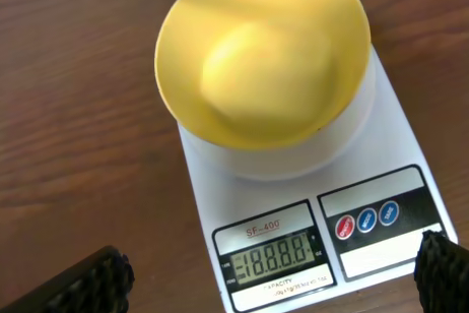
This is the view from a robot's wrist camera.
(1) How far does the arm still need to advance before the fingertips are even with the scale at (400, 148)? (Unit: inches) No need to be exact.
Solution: Approximately 5 inches.
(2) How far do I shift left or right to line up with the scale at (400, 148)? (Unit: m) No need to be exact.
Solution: Right: 0.08 meters.
